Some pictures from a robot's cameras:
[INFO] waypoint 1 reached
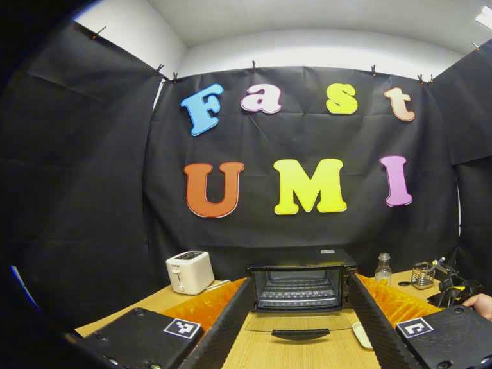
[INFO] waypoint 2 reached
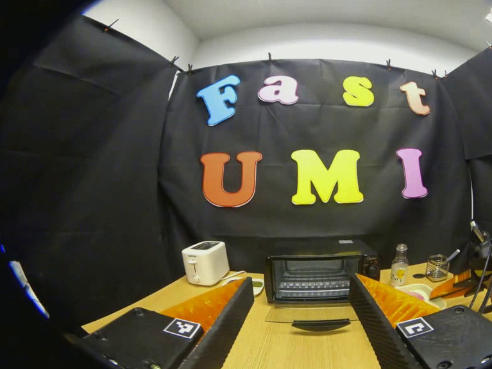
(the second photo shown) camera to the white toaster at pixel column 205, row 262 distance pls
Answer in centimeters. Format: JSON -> {"estimate_cm": 65.6}
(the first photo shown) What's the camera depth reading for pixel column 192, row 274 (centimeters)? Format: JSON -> {"estimate_cm": 64.8}
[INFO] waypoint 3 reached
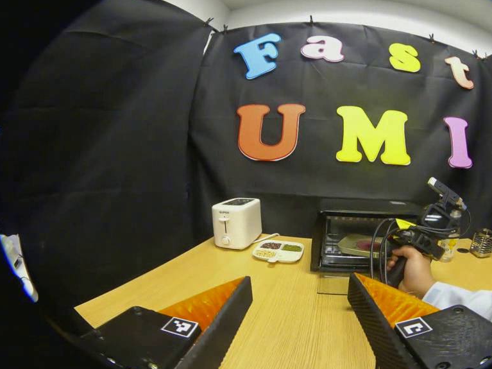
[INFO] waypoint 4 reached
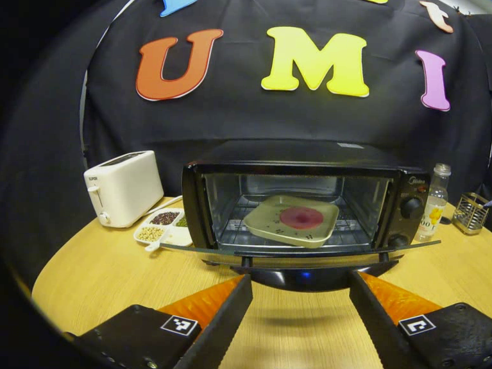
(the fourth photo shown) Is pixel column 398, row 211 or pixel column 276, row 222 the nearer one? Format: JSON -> {"estimate": "pixel column 398, row 211"}
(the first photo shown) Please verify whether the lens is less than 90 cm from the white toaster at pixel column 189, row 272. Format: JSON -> {"estimate": true}
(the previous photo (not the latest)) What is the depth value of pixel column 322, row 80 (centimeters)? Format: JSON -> {"estimate_cm": 76.3}
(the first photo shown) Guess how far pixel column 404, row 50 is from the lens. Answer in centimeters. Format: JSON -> {"estimate_cm": 101.5}
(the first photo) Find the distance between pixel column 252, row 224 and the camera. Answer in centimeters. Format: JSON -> {"estimate_cm": 90.3}
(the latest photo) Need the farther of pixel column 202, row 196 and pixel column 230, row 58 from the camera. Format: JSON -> {"estimate": "pixel column 230, row 58"}
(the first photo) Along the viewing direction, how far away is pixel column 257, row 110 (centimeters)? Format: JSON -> {"estimate_cm": 99.6}
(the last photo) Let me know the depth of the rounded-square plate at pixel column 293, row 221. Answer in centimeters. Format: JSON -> {"estimate_cm": 31.9}
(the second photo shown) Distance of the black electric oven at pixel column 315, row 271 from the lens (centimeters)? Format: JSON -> {"estimate_cm": 65.0}
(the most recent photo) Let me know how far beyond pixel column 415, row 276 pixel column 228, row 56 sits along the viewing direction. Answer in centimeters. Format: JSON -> {"estimate_cm": 29.7}
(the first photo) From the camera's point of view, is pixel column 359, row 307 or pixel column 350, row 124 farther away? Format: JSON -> {"estimate": "pixel column 350, row 124"}
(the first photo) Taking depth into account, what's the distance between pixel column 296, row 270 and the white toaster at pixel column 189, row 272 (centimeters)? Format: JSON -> {"estimate_cm": 38.2}
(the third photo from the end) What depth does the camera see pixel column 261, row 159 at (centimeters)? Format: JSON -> {"estimate_cm": 94.9}
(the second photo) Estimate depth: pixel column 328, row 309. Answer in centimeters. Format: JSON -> {"estimate_cm": 44.5}
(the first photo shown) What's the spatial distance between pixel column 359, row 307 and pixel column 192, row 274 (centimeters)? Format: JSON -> {"estimate_cm": 66.9}
